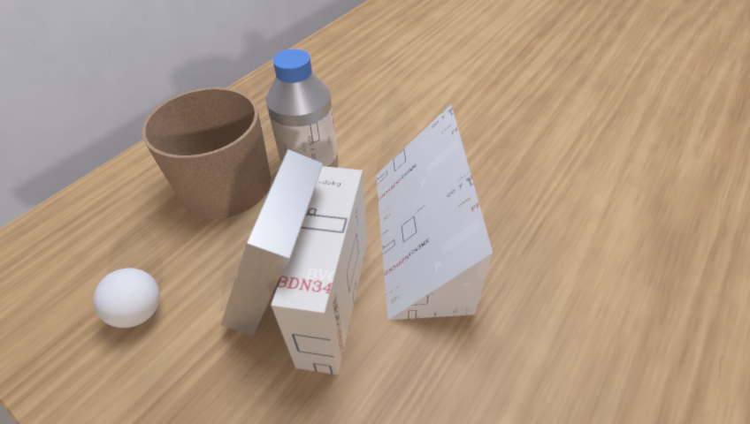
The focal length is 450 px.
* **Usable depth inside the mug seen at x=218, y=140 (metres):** 0.075
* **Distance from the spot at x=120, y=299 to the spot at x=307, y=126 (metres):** 0.191
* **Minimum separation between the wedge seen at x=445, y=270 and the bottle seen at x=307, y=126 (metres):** 0.040
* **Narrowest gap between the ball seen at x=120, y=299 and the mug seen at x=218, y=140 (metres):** 0.075
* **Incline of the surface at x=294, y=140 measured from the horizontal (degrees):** 90
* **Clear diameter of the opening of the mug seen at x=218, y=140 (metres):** 0.089
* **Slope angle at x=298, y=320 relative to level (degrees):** 90
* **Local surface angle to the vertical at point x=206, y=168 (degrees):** 2
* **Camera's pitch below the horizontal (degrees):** 49
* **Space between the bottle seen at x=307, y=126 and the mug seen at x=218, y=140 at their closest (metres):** 0.008
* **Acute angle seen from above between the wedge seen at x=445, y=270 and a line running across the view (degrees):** 87
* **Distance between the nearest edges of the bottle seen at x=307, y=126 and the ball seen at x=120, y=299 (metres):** 0.151
